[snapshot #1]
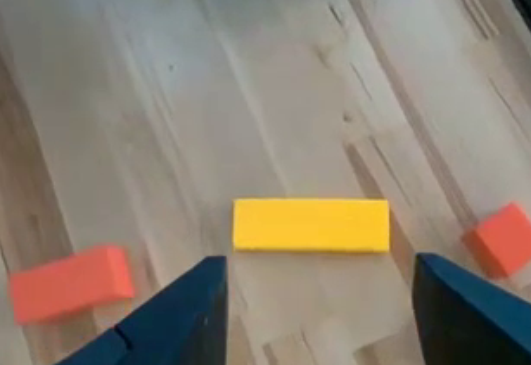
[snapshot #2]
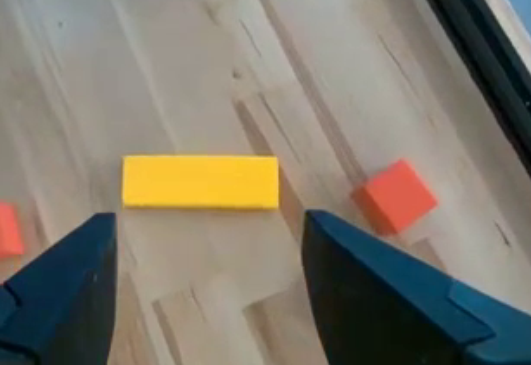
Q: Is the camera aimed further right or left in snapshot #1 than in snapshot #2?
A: left
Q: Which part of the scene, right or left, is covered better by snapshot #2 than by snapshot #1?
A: right
